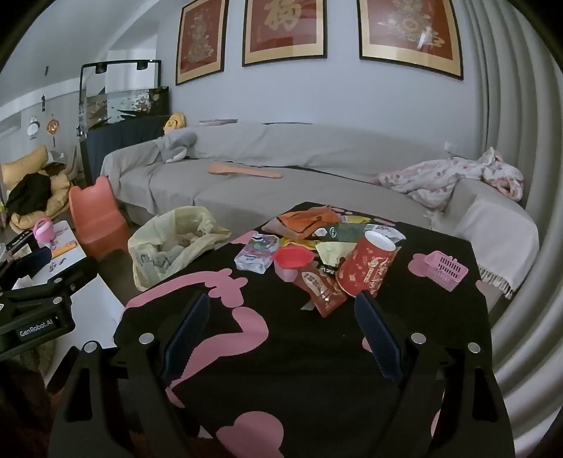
Depth check: is the spot at pixel [218, 236] in front of the spot at pixel [182, 132] from the camera's point of view?
Answer:
yes
Report the depth value at the spot at pixel [227, 100]. In cm, please.
Answer:
approx. 156.2 centimeters
Is distance camera to the spot at pixel [426, 214] smaller than 130 centimeters?
Answer:
yes
Give the depth of the spot at pixel [247, 286] relative to the camera. In cm, please.
Answer:
approx. 34.6 centimeters
Work out which of the spot at pixel [186, 379] and the spot at pixel [142, 255] is closer to the camera.
Answer:
the spot at pixel [186, 379]
